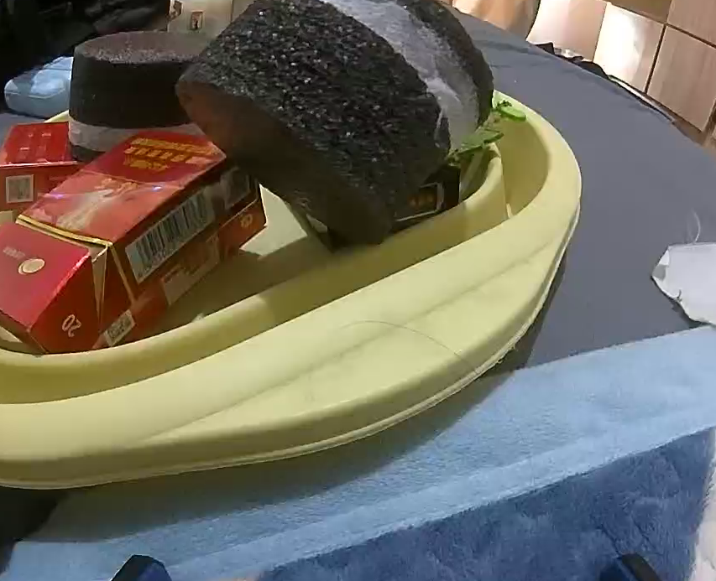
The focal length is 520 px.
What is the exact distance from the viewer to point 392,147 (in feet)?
0.39

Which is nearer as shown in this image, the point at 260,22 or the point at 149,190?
the point at 260,22

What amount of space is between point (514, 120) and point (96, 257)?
0.16m

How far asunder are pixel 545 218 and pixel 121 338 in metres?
0.12

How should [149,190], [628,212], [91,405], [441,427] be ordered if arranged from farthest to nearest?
[628,212]
[149,190]
[441,427]
[91,405]

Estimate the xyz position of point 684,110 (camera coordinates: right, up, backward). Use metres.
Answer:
(1.157, 0.740, -1.542)

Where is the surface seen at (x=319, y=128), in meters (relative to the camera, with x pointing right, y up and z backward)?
(-0.009, 0.036, -0.111)

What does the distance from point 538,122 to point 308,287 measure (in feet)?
0.40

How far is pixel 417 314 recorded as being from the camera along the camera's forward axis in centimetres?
11.1

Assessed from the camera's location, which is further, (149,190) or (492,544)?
(149,190)

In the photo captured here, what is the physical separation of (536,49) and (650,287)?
348 mm

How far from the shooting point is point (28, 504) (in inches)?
3.98

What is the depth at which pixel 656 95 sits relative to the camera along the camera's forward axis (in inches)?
65.15

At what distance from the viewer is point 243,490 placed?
10.9cm

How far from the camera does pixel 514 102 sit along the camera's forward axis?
20.4cm

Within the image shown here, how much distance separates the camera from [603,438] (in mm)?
113

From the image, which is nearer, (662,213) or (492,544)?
(492,544)

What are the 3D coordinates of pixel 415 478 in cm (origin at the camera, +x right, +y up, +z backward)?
(1.3, -4.2, -10.9)

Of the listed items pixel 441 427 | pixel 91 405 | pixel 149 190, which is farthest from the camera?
pixel 149 190

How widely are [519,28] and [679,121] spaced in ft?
2.50

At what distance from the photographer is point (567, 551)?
9.3 cm

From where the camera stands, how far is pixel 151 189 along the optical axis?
0.473 feet

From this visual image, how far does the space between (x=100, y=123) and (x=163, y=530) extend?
0.16 metres
